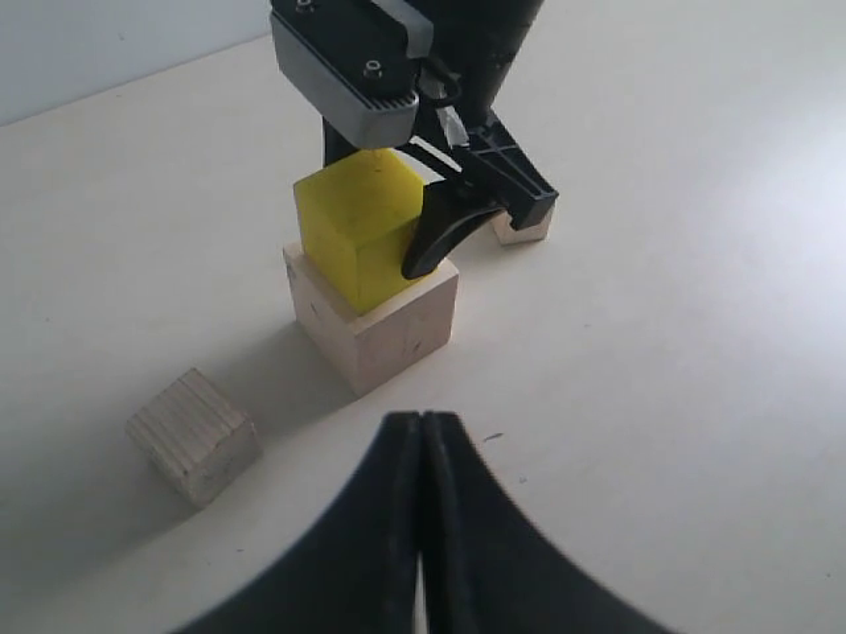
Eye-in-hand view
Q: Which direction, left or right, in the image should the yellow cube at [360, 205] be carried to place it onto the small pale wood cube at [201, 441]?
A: Left.
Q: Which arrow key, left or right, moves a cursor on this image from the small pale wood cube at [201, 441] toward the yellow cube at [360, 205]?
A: Right.
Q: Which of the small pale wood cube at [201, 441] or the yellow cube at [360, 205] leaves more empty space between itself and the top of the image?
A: The small pale wood cube.
